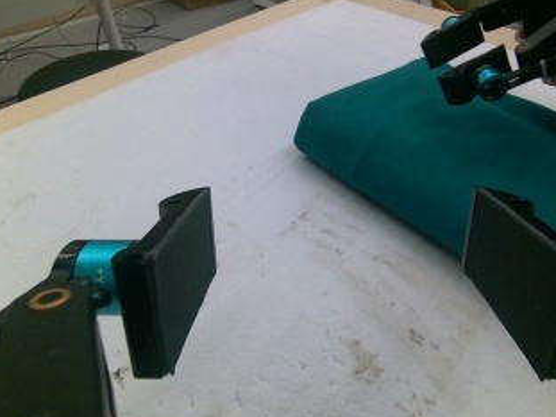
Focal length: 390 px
Input: How far does pixel (278,289) lie from the point of view of this shot?
[A] 21.7 centimeters
[B] 11.1 centimeters
Output: [A]
Input: Hey, which is nearer the camera, pixel (25,67) or pixel (524,169)?
[A] pixel (524,169)
[B] pixel (25,67)
Output: [A]
Input: For this image, determine the depth of pixel (362,378).
[A] 18.0 centimeters
[B] 9.2 centimeters
[C] 4.7 centimeters
Output: [A]
Input: In terms of depth, which comes first from the camera: pixel (2,95) or pixel (413,33)?
[A] pixel (2,95)
[B] pixel (413,33)
Output: [B]
